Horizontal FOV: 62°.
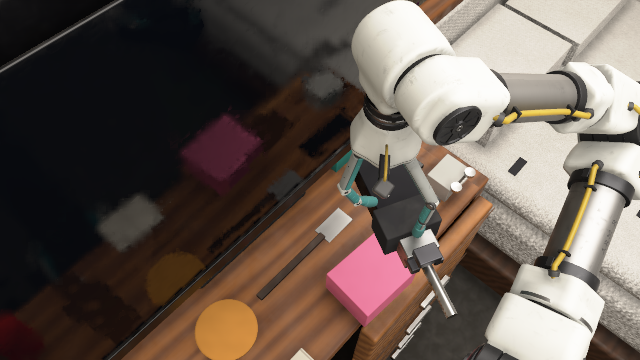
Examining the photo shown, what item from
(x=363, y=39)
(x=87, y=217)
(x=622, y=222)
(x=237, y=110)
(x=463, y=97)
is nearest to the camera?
(x=463, y=97)

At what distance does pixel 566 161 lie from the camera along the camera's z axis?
2.224ft

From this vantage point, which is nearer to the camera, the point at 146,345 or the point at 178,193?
the point at 178,193

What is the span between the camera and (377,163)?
60.6 cm

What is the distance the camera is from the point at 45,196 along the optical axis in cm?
64.2

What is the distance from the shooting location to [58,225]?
2.266ft

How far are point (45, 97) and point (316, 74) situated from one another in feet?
1.690

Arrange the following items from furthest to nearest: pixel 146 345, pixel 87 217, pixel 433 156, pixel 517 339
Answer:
1. pixel 433 156
2. pixel 146 345
3. pixel 87 217
4. pixel 517 339

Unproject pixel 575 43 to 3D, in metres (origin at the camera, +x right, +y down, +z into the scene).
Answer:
(0.938, -0.501, 1.962)

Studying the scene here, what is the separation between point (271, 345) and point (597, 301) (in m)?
0.745

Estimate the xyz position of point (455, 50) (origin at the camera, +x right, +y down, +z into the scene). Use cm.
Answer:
(48.7, -46.5, 192.0)

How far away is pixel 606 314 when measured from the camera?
1761mm

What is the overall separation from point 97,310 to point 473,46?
61.41 inches

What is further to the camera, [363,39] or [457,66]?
[363,39]

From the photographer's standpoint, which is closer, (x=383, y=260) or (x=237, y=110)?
(x=237, y=110)

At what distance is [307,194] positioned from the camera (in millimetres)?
1384

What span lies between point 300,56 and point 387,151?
0.381 metres

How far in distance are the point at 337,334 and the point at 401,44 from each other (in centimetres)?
86.1

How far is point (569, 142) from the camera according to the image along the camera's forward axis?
6.118 feet

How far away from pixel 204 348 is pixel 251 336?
104mm

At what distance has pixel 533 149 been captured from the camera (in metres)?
1.846

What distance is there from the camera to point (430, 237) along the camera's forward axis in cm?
74.5

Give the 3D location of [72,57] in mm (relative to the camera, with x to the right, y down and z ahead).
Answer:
(-255, -126, 551)
